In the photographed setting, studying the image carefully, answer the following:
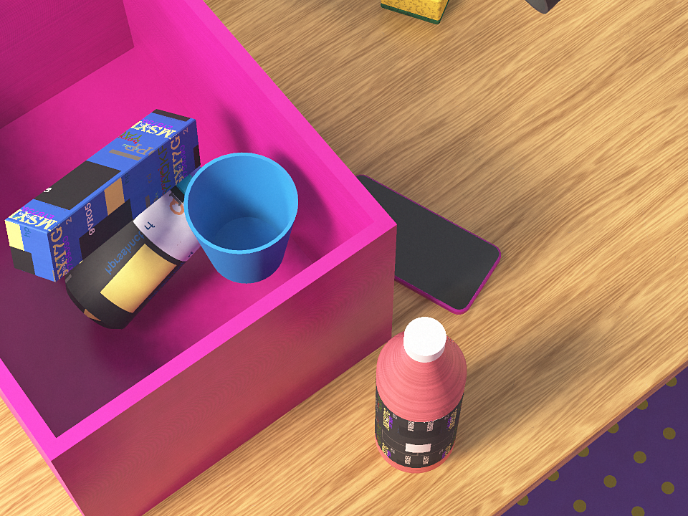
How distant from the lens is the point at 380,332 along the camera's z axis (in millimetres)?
1242

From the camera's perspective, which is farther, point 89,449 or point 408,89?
point 408,89

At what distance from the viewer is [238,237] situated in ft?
3.948

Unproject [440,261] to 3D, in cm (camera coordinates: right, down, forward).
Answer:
(8.6, 0.3, 129.6)

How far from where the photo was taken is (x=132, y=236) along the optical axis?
119.2 centimetres

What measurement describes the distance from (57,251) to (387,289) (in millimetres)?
270

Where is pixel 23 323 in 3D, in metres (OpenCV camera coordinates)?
(-0.281, 0.057, 1.279)

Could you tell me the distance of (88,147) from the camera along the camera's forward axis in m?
1.356

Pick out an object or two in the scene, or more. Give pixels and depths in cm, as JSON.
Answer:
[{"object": "bottle", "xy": [418, 396], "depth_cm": 107.5}, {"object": "box", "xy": [102, 195], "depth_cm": 108.1}]

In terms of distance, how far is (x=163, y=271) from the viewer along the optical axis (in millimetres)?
1205

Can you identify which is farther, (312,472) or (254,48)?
(254,48)

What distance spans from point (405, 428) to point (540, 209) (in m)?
0.299

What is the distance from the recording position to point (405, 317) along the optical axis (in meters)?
1.282

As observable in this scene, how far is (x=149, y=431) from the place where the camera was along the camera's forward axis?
42.24 inches

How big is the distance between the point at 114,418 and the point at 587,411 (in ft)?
1.419

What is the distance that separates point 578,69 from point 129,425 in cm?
59.6

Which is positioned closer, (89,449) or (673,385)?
(89,449)

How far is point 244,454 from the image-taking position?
1229 millimetres
